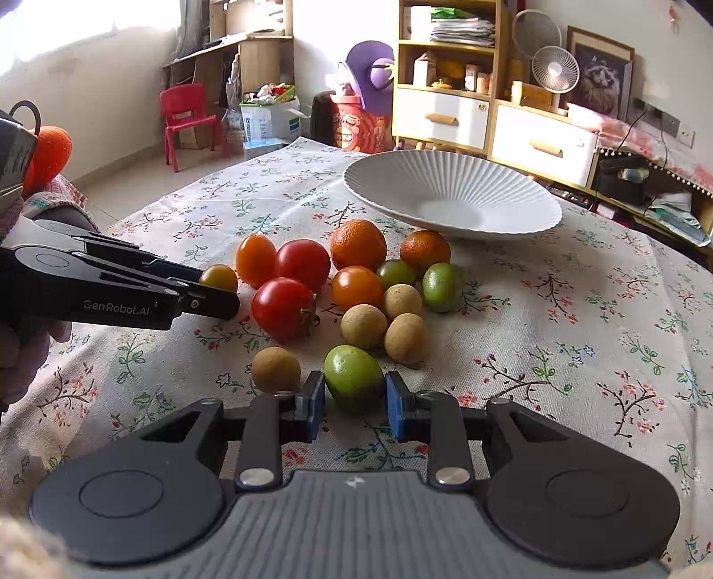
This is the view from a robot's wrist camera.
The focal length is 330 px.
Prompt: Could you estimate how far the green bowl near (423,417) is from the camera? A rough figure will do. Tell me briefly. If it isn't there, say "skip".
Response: skip

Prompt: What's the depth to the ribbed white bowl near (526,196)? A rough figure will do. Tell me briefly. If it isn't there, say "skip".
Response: The range from the camera to the ribbed white bowl near (526,196) is 294 millimetres.

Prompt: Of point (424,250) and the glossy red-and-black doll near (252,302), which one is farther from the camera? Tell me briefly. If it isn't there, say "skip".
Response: skip

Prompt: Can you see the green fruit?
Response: yep

